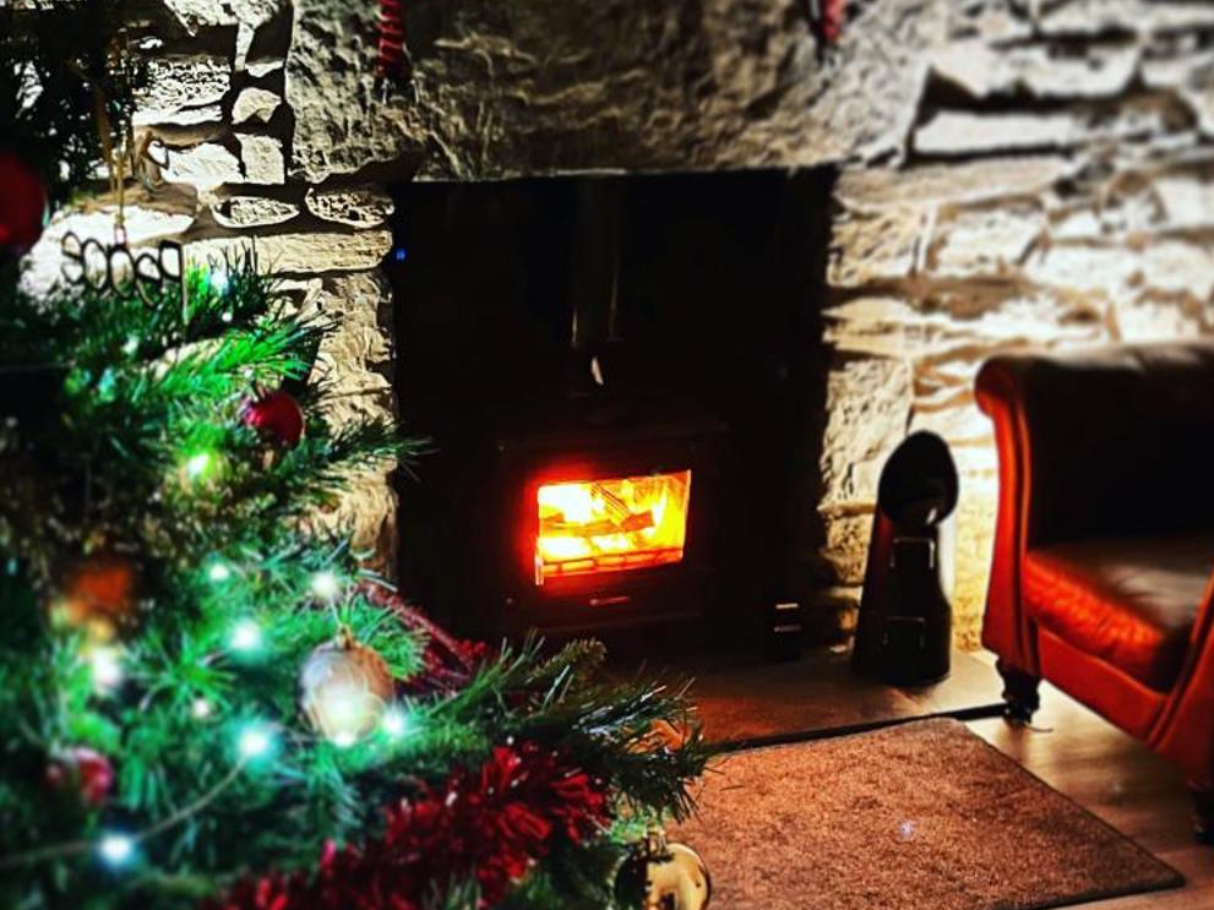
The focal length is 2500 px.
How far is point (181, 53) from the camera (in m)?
4.073
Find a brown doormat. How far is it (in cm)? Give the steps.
Pixel: (892, 842)
Opposite edges: (696, 846), (1181, 876)
Apparent size = sqrt((1181 - 696)^2 + (876 - 846)^2) = 486 px
True size ≈ 81.0 cm
Distance from the camera = focal length * true size / apparent size = 2500 * 81.0 / 486 = 416.7 cm
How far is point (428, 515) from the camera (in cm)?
458.1
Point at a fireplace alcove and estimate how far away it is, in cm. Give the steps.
Pixel: (613, 406)
Opposite edges: (608, 175), (618, 641)
Apparent size = sqrt((618 - 608)^2 + (641 - 175)^2) = 466 px
True size ≈ 86.1 cm
Distance from the camera = focal length * true size / apparent size = 2500 * 86.1 / 466 = 461.9 cm
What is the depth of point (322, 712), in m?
2.171
